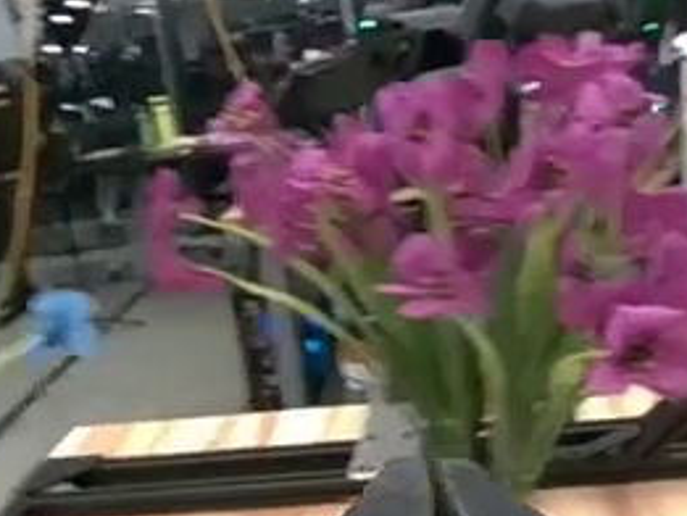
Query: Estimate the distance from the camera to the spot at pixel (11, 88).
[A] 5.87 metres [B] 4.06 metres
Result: [B]
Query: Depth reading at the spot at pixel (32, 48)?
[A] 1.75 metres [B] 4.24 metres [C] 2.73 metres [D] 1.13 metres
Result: [B]
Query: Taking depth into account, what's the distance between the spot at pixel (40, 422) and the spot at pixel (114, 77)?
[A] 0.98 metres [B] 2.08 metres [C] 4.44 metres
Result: [B]
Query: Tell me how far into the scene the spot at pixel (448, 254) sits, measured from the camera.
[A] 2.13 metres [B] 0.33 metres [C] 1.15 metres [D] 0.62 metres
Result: [B]
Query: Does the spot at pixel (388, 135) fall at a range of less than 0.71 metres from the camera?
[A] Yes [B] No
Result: [A]
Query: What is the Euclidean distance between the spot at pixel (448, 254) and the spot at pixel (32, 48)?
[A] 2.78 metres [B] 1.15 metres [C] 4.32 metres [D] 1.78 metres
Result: [C]
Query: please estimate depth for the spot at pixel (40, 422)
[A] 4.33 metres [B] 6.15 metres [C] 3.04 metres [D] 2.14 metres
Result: [C]
